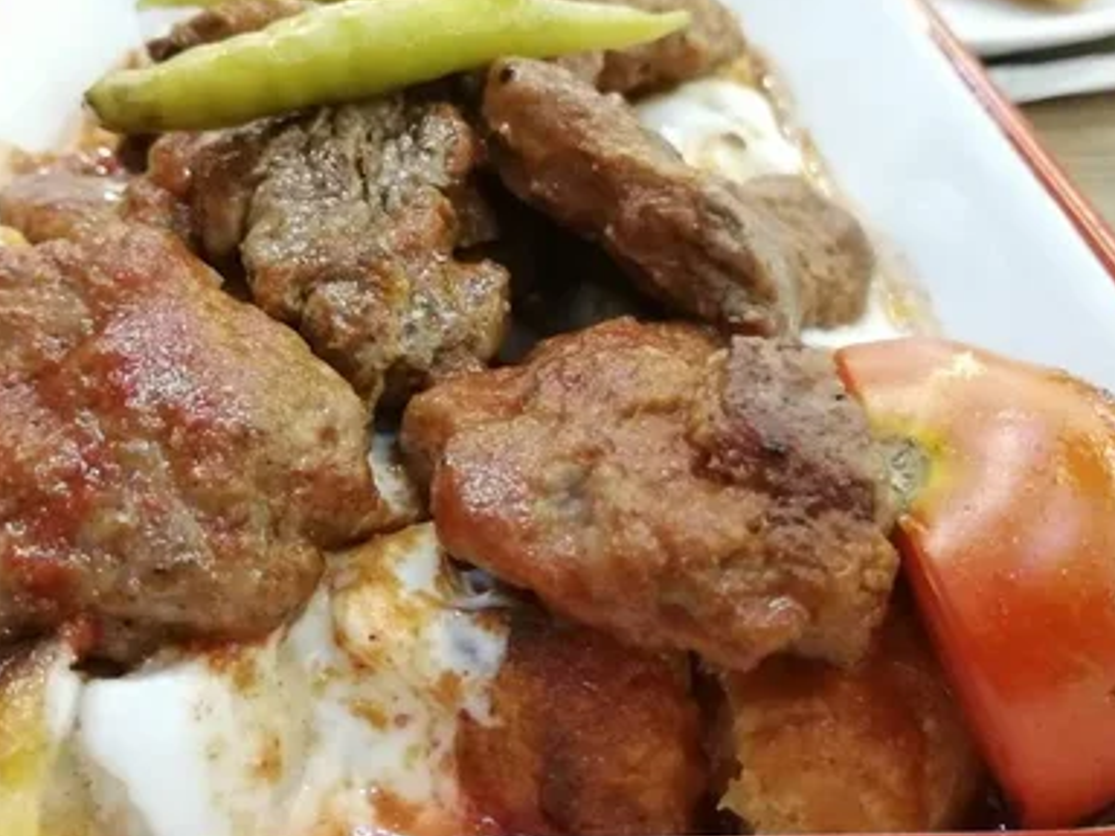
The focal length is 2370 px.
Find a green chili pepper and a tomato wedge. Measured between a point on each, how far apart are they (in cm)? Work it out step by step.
Green chili pepper: at (358, 53), depth ≈ 36.2 cm
Tomato wedge: at (1049, 567), depth ≈ 30.0 cm
Difference across the image ≈ 11.5 cm
Depth difference = 36.2 - 30.0 = 6.2 cm
Distance = sqrt(difference across the image^2 + depth difference^2) = sqrt(11.5^2 + 6.2^2) = 13.1 cm
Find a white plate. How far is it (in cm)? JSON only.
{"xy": [985, 18], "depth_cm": 49.3}
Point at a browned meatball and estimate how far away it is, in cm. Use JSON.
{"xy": [100, 451], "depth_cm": 31.5}
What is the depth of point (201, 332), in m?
0.325
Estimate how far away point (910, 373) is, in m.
0.325
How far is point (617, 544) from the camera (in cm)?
30.1
